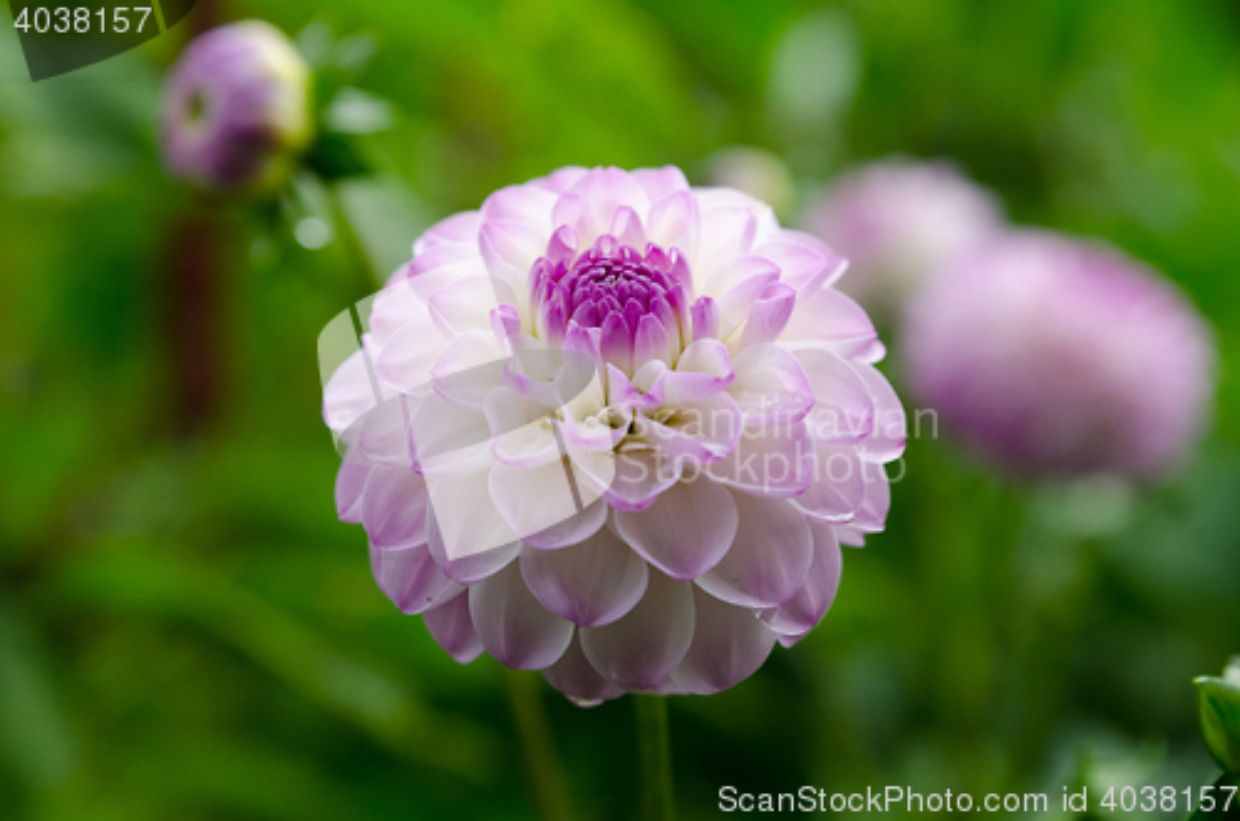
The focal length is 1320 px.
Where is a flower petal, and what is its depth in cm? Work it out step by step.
Position in the image: (586, 579)
Opposite edges: (522, 574), (646, 581)
Span in pixels = √((646 - 522)² + (581 - 574)²) = 124 px
Physical span ≈ 2.1 cm
Depth = focal length × physical span / span in pixels = 1320 × 2.1 / 124 = 22.4 cm
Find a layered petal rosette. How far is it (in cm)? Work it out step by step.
Position in the image: (613, 432)
Opposite edges: (331, 422), (901, 437)
Span in pixels = √((901 - 331)² + (437 - 422)²) = 570 px
Physical span ≈ 10.0 cm
Depth = focal length × physical span / span in pixels = 1320 × 10.0 / 570 = 23.2 cm
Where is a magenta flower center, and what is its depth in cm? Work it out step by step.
Position in the image: (616, 301)
Opposite edges: (531, 288), (688, 311)
Span in pixels = √((688 - 531)² + (311 - 288)²) = 159 px
Physical span ≈ 2.8 cm
Depth = focal length × physical span / span in pixels = 1320 × 2.8 / 159 = 23.2 cm
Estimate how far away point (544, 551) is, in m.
0.22
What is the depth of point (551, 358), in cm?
23.6
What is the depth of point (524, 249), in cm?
24.8
